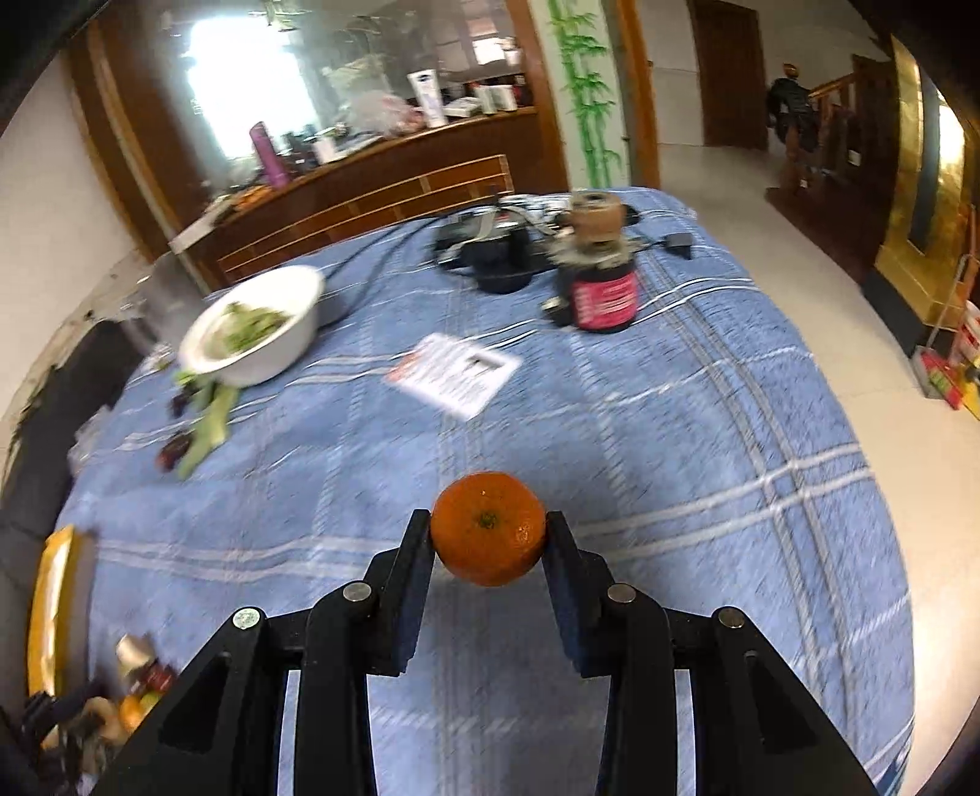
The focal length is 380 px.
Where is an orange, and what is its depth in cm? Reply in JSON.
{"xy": [488, 520], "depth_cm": 10.4}
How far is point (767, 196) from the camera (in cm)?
188.5
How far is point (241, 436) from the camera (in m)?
0.27
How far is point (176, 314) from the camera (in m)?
0.32
